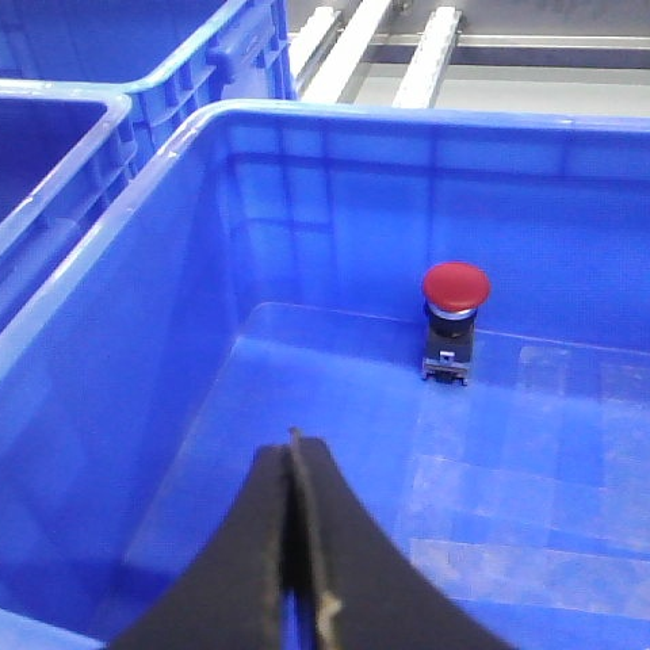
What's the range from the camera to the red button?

36.7cm.

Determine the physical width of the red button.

3.6cm.

